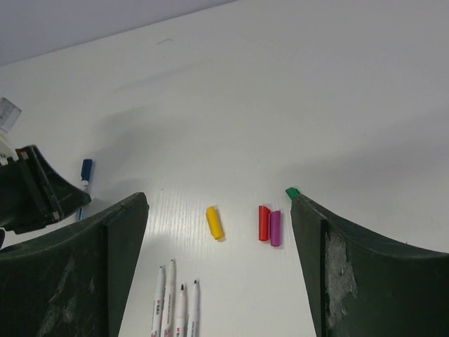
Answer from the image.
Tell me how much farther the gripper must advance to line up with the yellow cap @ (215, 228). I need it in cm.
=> 7.7 cm
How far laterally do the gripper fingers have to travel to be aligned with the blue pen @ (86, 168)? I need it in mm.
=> left 230 mm
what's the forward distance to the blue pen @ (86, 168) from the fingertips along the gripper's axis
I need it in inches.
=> 7.8 in
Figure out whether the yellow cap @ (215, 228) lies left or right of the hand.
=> left
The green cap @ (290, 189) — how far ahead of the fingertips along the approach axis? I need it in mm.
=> 112 mm
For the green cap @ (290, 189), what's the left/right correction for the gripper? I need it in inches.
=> right 3.0 in
